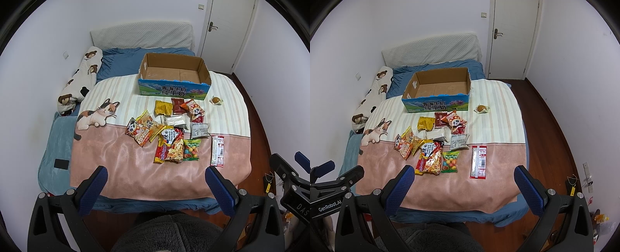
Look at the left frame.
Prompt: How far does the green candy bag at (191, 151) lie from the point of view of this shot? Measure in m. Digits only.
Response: 0.479

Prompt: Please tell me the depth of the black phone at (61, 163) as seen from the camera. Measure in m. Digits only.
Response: 0.665

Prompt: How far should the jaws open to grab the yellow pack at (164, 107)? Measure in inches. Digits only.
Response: 3.4

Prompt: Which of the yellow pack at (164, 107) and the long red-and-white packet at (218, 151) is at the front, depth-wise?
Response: long red-and-white packet

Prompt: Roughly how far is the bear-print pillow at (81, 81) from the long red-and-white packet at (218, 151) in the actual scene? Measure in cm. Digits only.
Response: 132.4

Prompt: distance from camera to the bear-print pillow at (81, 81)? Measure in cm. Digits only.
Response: 99.6

